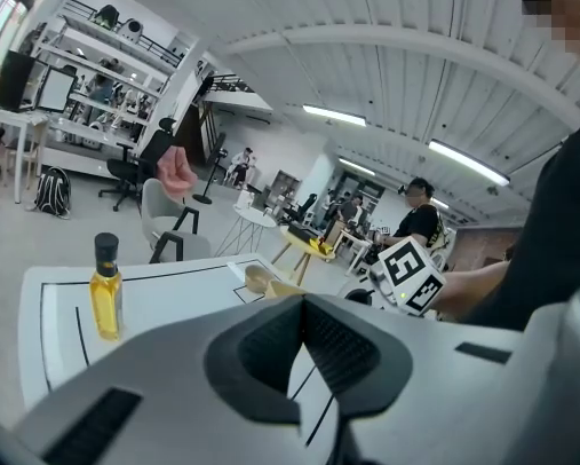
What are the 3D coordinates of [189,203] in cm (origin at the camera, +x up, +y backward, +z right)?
(47.2, -276.5, -175.7)

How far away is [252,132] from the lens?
4502mm

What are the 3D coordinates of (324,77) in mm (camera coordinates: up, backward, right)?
(2438, -2057, 518)

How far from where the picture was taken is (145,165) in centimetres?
162.7

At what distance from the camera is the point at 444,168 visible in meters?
2.563

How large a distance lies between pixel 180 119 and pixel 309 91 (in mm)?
3520

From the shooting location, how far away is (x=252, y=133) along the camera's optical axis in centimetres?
450.6

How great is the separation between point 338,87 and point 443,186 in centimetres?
345.3

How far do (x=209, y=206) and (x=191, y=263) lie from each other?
288.9cm

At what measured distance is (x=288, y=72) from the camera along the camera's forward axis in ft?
7.501

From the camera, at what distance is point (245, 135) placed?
4565 millimetres

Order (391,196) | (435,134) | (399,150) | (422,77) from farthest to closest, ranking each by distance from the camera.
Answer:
(391,196) → (399,150) → (435,134) → (422,77)

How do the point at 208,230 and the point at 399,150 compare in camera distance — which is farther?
the point at 399,150

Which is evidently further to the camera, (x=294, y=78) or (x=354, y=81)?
(x=294, y=78)

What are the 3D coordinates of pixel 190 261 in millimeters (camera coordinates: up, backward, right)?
(-100, -528, -323)

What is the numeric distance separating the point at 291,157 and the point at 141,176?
351.8 cm

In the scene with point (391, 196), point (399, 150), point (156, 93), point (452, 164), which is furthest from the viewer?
point (391, 196)

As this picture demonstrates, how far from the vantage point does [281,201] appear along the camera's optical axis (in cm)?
459.2

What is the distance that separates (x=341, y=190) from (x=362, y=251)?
2085 millimetres

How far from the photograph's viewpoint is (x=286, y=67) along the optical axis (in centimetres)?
214.3

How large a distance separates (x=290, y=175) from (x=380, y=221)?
2.787 meters

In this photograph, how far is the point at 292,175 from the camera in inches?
172.72

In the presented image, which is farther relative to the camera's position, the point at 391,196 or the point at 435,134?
the point at 391,196
